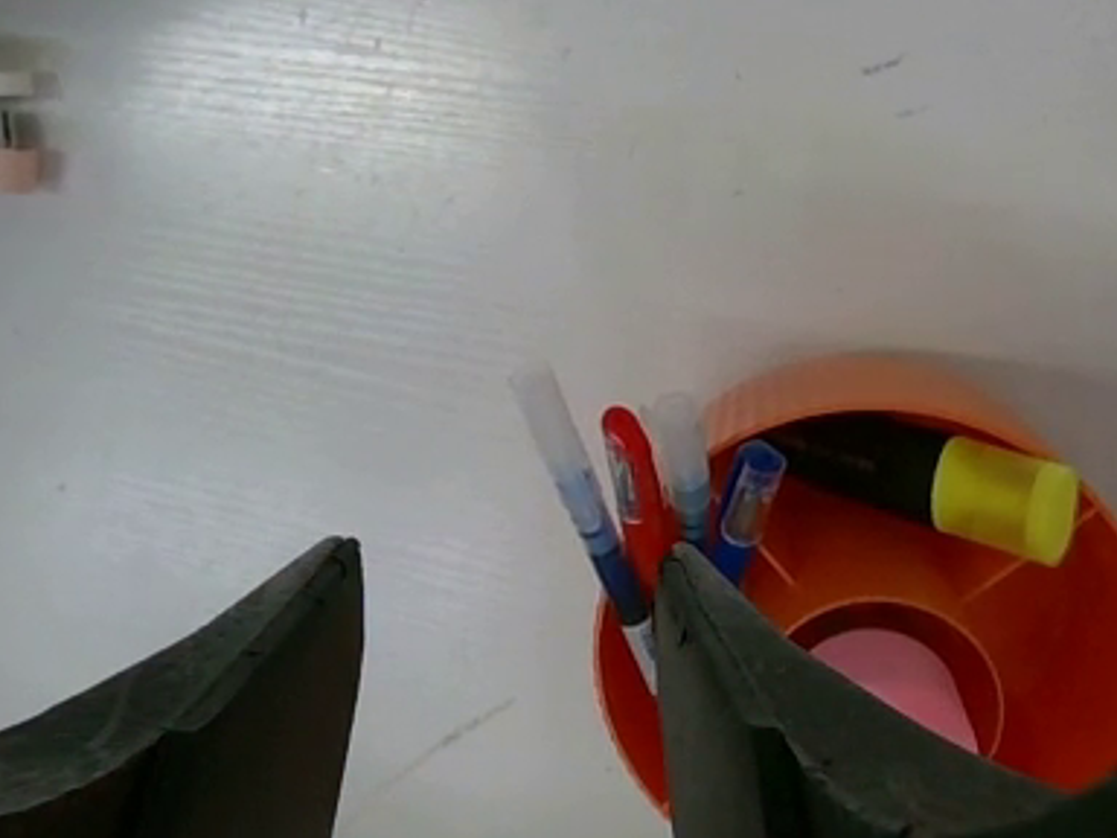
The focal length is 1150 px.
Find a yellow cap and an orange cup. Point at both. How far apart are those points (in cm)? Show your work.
Yellow cap: at (999, 499), depth ≈ 28.8 cm
Orange cup: at (1051, 647), depth ≈ 34.7 cm
Offset in the image plane ≈ 6.3 cm
Depth offset = 34.7 − 28.8 = 5.9 cm
Straight-line distance = √(offset in the image plane² + depth offset²) = √(6.3² + 5.9²) = 8.6 cm
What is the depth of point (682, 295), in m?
0.386
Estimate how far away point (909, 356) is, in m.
0.379
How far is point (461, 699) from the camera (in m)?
0.438
